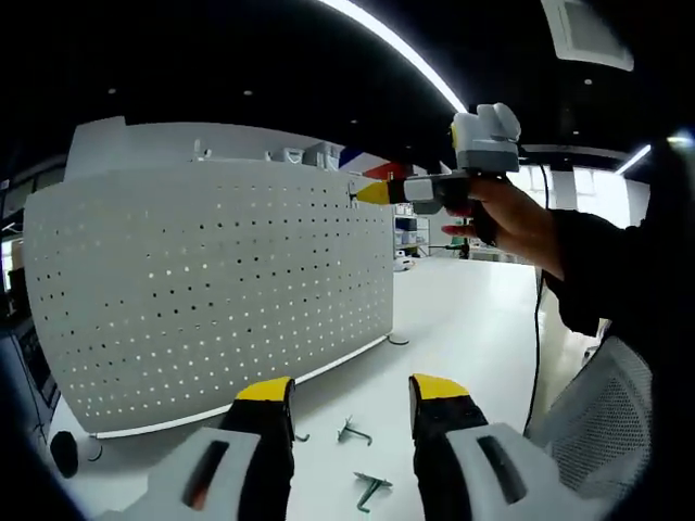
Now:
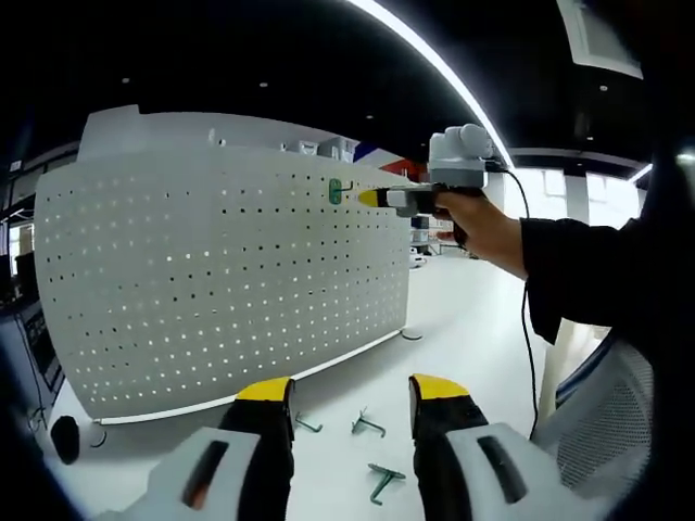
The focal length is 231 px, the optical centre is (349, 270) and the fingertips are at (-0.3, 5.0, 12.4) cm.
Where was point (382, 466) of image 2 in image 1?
[368, 474]
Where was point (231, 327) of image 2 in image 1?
[216, 340]
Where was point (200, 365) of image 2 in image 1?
[187, 378]
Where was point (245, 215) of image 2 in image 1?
[241, 228]
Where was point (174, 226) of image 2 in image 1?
[165, 242]
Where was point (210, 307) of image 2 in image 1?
[197, 321]
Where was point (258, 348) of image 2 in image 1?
[243, 360]
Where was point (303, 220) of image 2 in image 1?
[296, 230]
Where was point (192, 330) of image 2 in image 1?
[178, 344]
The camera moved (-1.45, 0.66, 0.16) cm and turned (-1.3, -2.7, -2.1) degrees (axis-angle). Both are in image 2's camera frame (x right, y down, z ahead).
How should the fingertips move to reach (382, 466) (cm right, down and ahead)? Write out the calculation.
Same point in image 1: (368, 474)
Lens distortion: too large to triangulate
Depth by eye: about 19.1 cm
Right of the camera: about 3.7 cm
Down from the camera: about 22.6 cm
From the fingertips = (right, down, depth) - fingertips = (3.7, 22.6, 19.1) - (-0.3, 5.0, 12.4) = (4.0, 17.6, 6.7) cm
Is that point where the fingertips would close? no
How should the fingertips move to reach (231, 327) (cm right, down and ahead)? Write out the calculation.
Same point in image 1: (216, 340)
Lens distortion: too large to triangulate
Depth by eye: about 28.2 cm
Right of the camera: about -16.3 cm
Down from the camera: about 7.9 cm
From the fingertips = (right, down, depth) - fingertips = (-16.3, 7.9, 28.2) - (-0.3, 5.0, 12.4) = (-16.0, 2.9, 15.8) cm
Is that point where the fingertips would close? no
